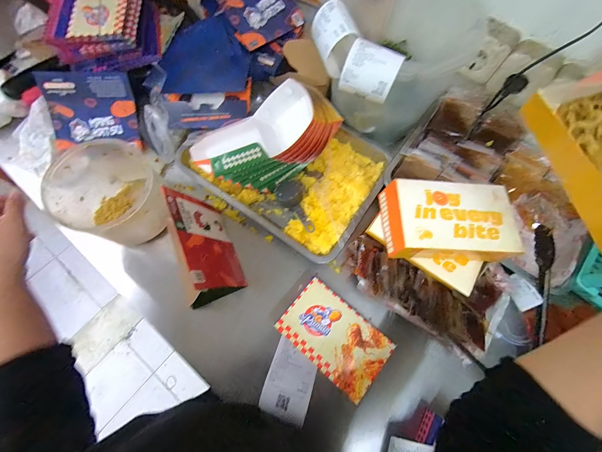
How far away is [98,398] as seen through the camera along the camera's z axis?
1.190 m

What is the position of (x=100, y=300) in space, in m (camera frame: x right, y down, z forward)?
(-1.141, 0.425, 1.459)

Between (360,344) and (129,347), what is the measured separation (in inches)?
52.79

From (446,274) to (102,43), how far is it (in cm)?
76.8

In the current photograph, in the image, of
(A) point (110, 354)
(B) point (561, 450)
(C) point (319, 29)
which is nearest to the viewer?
(B) point (561, 450)

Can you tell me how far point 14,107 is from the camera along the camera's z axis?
1.874ft

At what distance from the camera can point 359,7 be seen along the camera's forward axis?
1.835 ft

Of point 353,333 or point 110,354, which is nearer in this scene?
point 353,333

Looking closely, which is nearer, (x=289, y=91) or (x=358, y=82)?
(x=358, y=82)

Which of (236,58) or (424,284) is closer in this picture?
(424,284)

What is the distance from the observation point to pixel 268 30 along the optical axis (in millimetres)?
583

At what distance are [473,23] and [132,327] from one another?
5.582 feet

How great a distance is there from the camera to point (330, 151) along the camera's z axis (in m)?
0.576

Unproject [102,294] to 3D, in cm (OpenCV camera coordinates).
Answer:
(-113.1, 39.0, 146.1)

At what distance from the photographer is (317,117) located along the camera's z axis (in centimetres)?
44.1

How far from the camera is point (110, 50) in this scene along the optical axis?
520mm

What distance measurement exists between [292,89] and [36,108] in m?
0.594

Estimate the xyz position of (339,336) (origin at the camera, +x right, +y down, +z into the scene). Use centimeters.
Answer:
(6.4, 18.3, 42.4)

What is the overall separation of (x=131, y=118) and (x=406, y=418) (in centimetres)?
80.1

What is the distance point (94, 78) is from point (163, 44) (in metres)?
0.168

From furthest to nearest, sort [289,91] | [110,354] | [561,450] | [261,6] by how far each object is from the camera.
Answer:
[110,354] → [261,6] → [289,91] → [561,450]

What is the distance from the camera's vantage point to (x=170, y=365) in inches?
49.39

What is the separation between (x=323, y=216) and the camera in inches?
20.29
